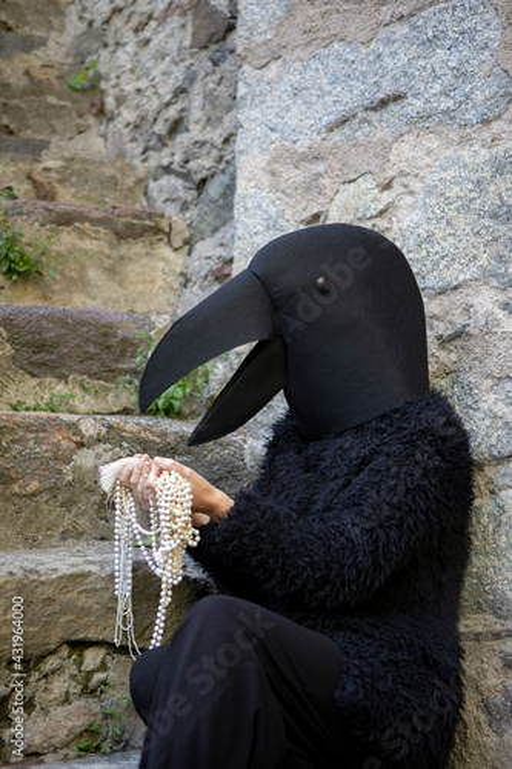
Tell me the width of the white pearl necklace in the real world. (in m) 0.14
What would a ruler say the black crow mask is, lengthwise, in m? 0.52
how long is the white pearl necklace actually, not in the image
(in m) 0.33
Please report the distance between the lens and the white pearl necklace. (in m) 2.30
